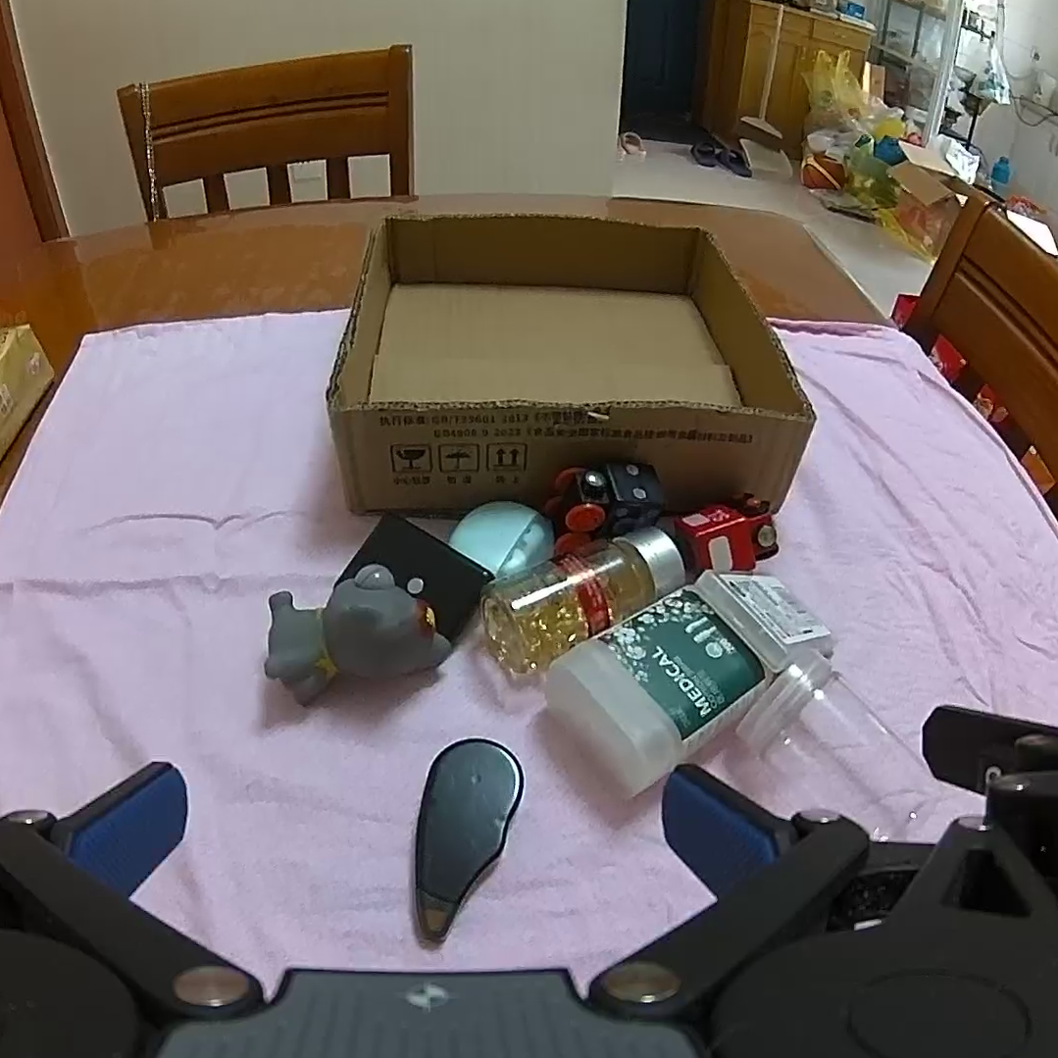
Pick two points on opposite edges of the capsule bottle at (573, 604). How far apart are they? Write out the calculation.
Physical size ≈ 10.1 cm
Edge pixels: (485, 642), (681, 560)
Apparent size = √((681 − 485)² + (642 − 560)²) = 212 px
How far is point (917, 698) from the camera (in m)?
0.32
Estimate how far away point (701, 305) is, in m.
0.50
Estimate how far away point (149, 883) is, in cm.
27.8
